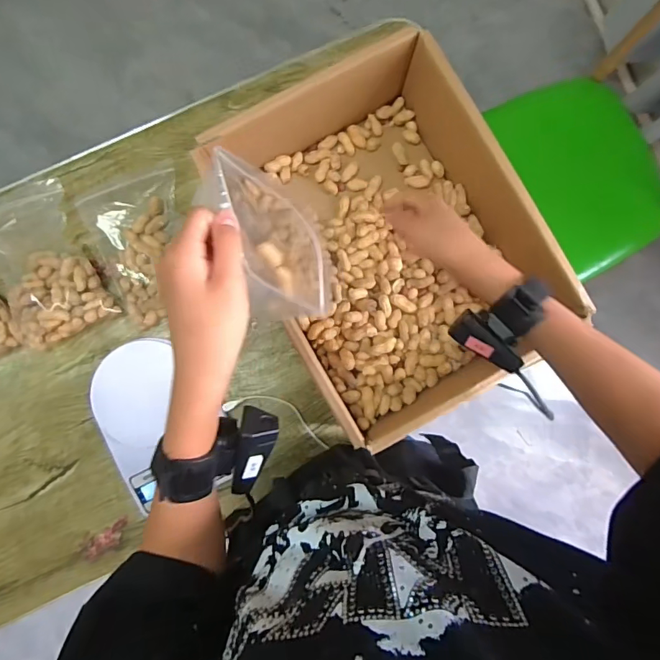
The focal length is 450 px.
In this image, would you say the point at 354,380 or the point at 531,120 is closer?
the point at 354,380

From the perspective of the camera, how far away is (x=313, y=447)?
622 millimetres

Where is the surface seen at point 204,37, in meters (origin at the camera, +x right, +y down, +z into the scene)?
(-0.416, -0.972, 1.503)

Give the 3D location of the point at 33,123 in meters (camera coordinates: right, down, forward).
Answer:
(-0.898, -0.625, 1.369)

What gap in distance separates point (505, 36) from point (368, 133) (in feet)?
3.747

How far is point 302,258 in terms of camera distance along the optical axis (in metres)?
0.610

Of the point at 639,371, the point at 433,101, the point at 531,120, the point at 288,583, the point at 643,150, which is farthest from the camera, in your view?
the point at 531,120

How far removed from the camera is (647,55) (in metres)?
1.327

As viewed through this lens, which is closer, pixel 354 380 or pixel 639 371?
pixel 639 371

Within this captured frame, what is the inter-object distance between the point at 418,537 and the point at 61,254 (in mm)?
583

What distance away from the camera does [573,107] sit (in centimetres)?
103.4

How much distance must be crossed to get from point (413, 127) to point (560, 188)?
0.684m

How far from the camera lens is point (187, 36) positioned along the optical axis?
1.500m

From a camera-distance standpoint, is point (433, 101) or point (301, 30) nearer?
point (433, 101)

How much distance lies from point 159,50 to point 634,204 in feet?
4.836

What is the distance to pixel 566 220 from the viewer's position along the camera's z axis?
3.782ft

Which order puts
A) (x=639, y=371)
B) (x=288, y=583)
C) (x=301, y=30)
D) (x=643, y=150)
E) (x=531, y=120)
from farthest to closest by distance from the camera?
(x=301, y=30) > (x=531, y=120) > (x=643, y=150) > (x=639, y=371) > (x=288, y=583)

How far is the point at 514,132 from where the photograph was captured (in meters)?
1.126

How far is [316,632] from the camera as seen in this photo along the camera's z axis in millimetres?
226

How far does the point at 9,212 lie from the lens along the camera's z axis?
0.596 metres

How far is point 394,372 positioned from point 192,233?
13.44 inches

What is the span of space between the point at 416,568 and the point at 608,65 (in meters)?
1.128

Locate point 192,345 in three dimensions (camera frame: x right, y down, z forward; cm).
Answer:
(-9.0, 1.0, 29.6)
